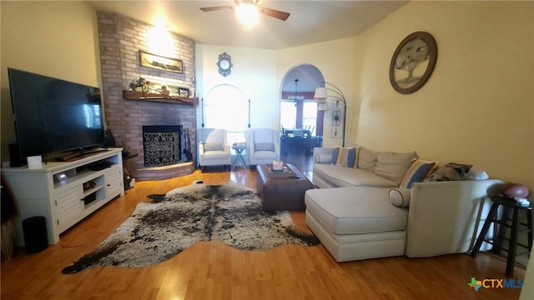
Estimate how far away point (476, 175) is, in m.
1.968
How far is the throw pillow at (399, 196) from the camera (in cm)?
189.8
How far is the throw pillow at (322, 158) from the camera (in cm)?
391.8
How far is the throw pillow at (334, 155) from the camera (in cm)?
390.0
